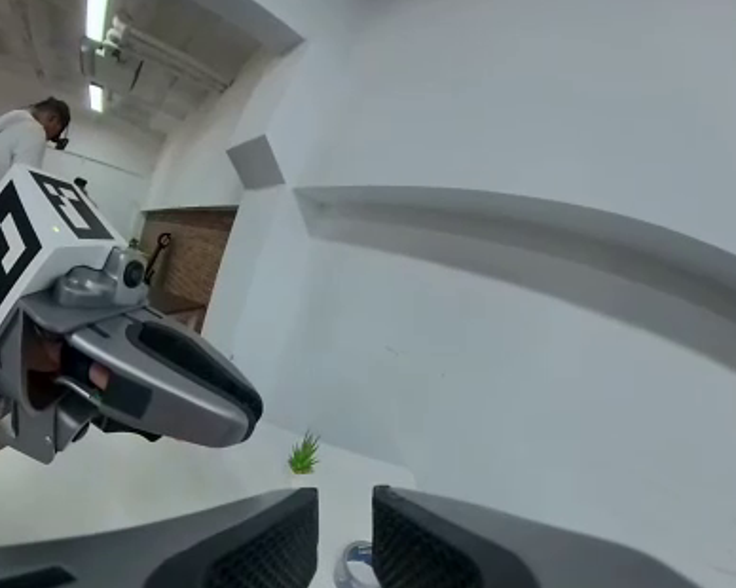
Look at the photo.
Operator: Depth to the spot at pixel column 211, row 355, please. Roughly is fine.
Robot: Roughly 0.18 m.
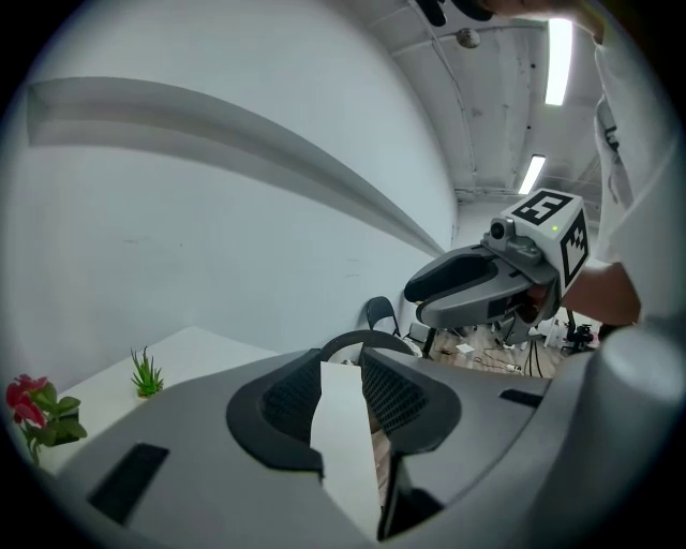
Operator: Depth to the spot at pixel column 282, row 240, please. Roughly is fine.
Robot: Roughly 0.66 m.
